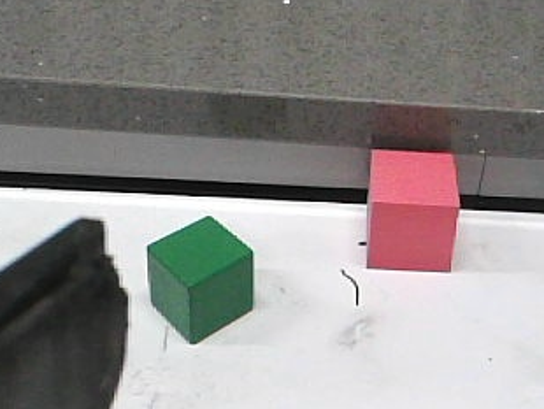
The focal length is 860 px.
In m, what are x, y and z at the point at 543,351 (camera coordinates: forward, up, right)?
(0.548, -0.094, 0.172)

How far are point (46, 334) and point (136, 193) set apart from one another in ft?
1.913

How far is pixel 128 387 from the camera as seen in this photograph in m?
0.535

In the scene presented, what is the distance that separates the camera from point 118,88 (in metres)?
0.621

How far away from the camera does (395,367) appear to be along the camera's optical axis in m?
0.541

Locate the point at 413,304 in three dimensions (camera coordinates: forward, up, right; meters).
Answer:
(0.581, -0.067, 0.094)

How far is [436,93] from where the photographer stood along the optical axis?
24.05 inches

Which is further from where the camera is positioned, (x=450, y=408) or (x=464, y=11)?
(x=464, y=11)

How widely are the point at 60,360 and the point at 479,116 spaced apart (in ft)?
1.745

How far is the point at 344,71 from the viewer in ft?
2.081

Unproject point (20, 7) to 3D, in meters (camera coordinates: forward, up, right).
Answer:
(0.709, 0.158, -0.200)

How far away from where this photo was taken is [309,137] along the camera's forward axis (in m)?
0.632

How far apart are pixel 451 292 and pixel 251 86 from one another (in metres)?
0.201

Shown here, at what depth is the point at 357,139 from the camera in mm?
628

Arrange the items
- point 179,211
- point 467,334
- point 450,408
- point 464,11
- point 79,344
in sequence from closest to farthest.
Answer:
1. point 79,344
2. point 450,408
3. point 467,334
4. point 179,211
5. point 464,11

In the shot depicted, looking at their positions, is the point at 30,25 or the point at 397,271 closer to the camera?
the point at 397,271

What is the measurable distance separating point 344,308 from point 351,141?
0.124m

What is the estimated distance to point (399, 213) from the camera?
1.879 feet

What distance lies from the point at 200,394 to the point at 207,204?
6.83 inches

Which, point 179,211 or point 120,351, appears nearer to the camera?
point 120,351

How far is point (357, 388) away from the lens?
1.735 feet

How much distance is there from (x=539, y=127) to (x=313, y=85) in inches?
6.56

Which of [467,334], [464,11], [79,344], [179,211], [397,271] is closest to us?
[79,344]
